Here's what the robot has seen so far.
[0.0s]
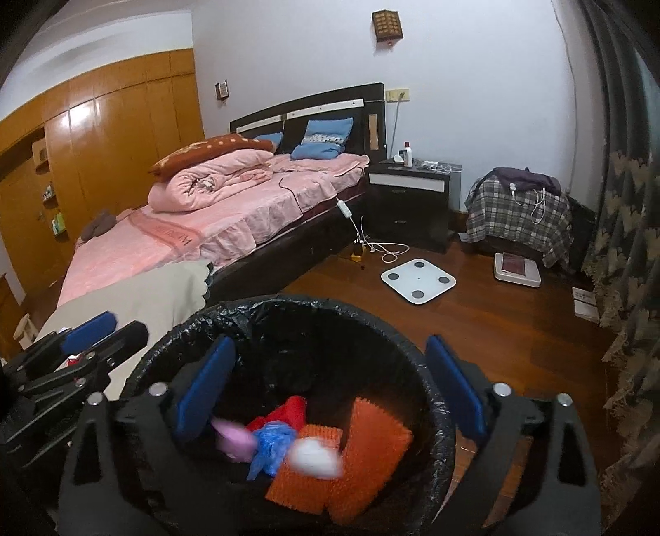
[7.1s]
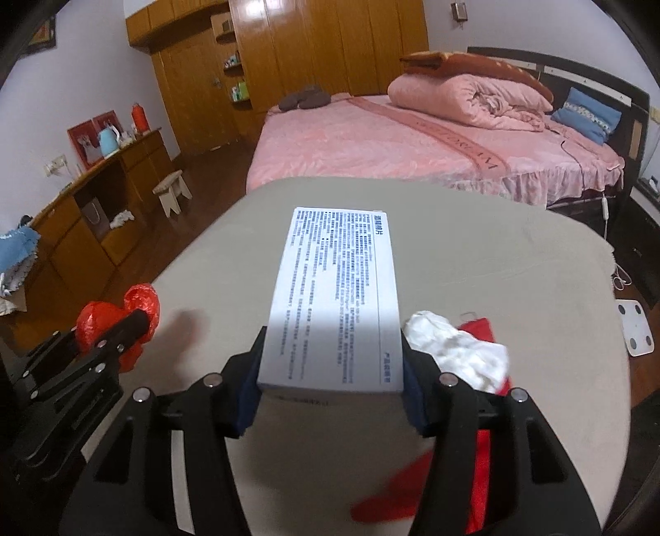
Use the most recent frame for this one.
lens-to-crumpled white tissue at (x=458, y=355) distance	4.8 in
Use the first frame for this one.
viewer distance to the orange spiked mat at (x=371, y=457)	7.7 in
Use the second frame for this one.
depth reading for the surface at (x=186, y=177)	92.6 in
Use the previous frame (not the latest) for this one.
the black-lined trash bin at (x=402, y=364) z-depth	9.3 in
